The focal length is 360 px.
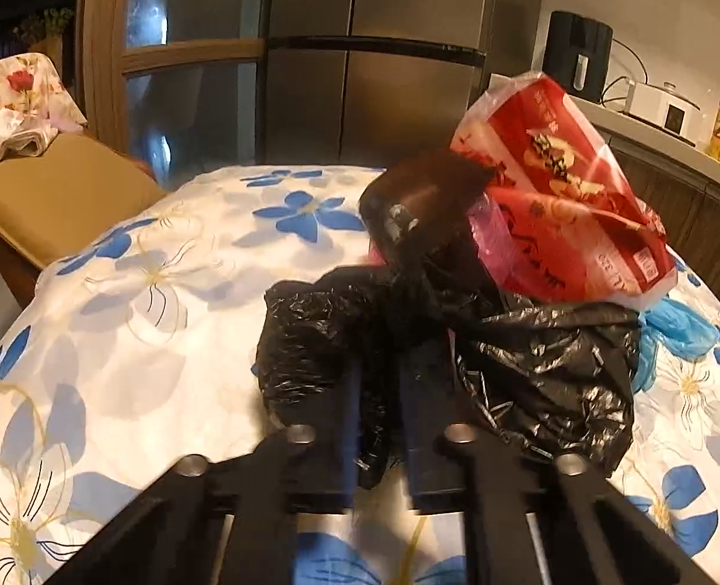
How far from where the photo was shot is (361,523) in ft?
0.37

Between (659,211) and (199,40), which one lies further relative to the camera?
(199,40)

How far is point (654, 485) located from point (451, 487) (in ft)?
0.55

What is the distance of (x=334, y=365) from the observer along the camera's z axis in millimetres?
120

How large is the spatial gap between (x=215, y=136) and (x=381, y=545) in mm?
1283

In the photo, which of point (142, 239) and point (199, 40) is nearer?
point (142, 239)

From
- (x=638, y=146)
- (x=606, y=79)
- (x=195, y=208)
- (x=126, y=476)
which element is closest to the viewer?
(x=126, y=476)

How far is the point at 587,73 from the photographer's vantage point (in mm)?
803

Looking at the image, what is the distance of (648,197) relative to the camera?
665mm

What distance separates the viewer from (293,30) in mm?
870

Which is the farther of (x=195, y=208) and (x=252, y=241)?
(x=195, y=208)

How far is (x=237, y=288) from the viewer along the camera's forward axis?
21.5 cm

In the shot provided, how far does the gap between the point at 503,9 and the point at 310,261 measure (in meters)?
0.91

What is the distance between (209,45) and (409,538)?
1.21 m

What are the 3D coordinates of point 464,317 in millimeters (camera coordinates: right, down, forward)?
(37, 9, 125)

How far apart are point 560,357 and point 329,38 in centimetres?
102.6

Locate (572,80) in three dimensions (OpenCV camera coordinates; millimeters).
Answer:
(650, -651, 829)

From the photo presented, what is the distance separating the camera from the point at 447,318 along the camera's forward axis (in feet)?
0.41

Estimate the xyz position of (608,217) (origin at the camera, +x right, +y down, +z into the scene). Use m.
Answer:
(0.129, -0.038, 0.152)

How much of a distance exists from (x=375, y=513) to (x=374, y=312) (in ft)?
0.25

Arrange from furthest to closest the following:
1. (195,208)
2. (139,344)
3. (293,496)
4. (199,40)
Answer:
(199,40), (195,208), (139,344), (293,496)

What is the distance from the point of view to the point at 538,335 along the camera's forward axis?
0.13 metres

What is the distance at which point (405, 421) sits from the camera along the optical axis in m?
0.09
